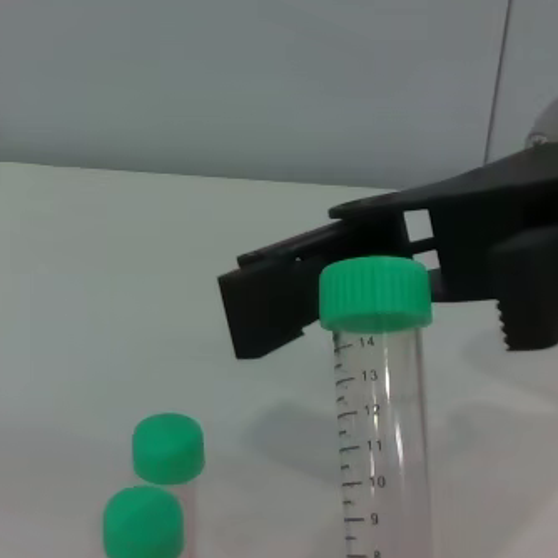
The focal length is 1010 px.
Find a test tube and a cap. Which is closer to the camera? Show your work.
Test tube: at (169, 440), depth ~ 28.7 cm
Cap: at (144, 515), depth ~ 25.9 cm
Compare the depths: 25.9 < 28.7
Closer: cap
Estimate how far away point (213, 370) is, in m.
0.53
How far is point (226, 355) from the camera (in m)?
0.55
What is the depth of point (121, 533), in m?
0.26
